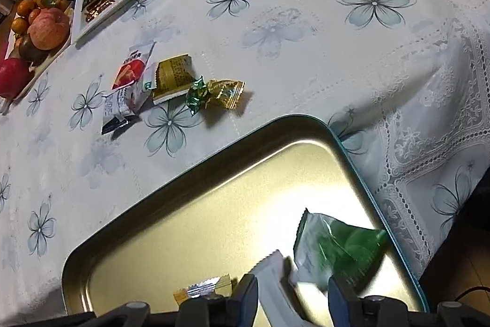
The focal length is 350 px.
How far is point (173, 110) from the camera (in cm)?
35.7
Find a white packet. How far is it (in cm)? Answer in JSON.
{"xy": [293, 325], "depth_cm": 23.5}
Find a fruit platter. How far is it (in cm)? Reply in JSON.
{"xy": [37, 30], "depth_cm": 44.7}
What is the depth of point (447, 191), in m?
0.306
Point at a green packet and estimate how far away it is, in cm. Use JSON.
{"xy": [332, 248], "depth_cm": 23.9}
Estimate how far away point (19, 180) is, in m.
0.438
